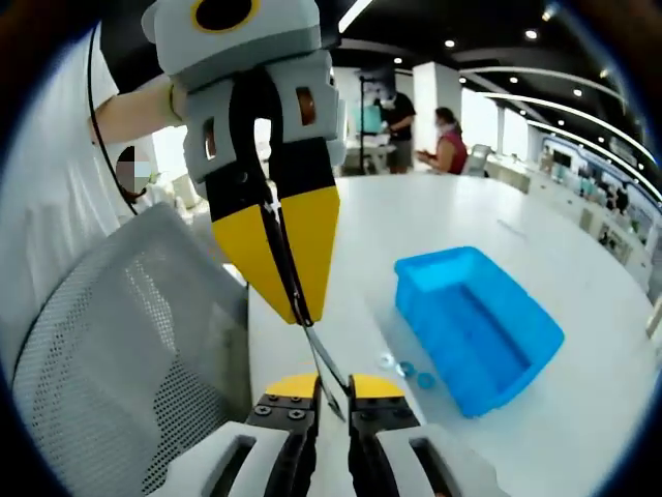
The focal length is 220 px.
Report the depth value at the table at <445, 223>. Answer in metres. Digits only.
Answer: 0.413
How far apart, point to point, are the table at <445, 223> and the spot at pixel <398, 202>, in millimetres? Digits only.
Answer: 141
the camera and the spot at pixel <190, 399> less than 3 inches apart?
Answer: No.
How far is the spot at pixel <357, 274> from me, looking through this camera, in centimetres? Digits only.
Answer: 28.8
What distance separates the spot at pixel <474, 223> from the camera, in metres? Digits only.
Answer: 0.418
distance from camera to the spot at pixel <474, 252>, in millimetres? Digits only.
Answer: 232
